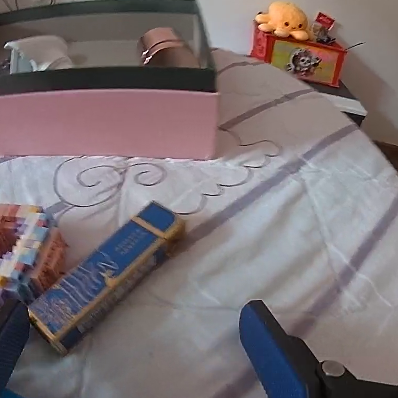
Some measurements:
distance from camera to point x=356, y=249 (mm): 156
the blue carton at pixel x=107, y=276 camera depth (mm): 119
point x=112, y=77 to the blue carton at pixel x=107, y=276 straight line (mm): 104
dist point x=55, y=271 to point x=356, y=249 (mm): 148
point x=352, y=104 camera range (mm): 1030
